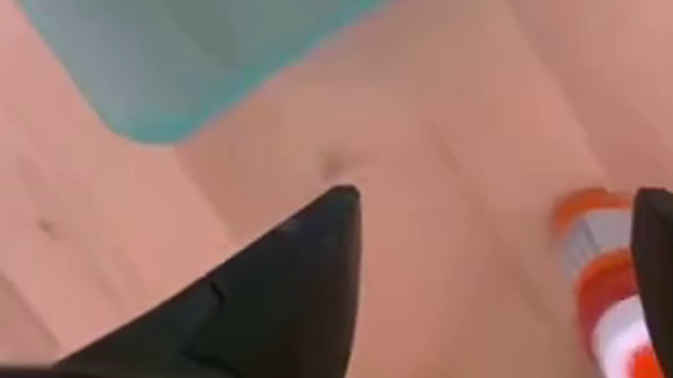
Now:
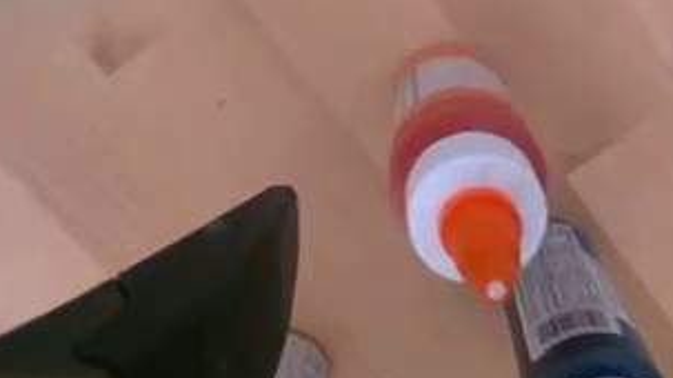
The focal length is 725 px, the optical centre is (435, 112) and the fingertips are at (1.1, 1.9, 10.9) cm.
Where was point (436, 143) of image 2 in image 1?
[624, 302]
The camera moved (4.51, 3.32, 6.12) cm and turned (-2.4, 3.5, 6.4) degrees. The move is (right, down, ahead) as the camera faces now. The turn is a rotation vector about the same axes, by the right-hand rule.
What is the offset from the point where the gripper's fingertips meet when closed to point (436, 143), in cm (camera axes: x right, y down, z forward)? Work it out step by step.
In image 1: (624, 302)
Lens distortion: small
Corrected for the turn = (624, 302) rotated by (2.4, -3.5, -6.4) degrees = (594, 248)
Disparity in x = 594 - 436 = 158 px
Pixels from centre = 594 - 435 = 159 px
Depth = (focal length * move right - pixels from centre * move ahead) / disparity = (725 * 4.51 - 159 * 6.12) / 158 = (3269.75 - 973.08) / 158 = 2296.67 / 158 = 14.5 cm
Right of the camera = (x - centre x) * depth / focal length = (436 - 435) * 14.5 / 725 = 0.0 cm
Down from the camera = (y - centre y) * depth / focal length = (143 - 112) * 14.5 / 725 = 0.6 cm
From the fingertips = (right, down, depth) - fingertips = (0.0, 0.6, 14.5) - (1.1, 1.9, 10.9) = (-1.1, -1.3, 3.6) cm
Between the fingers? no
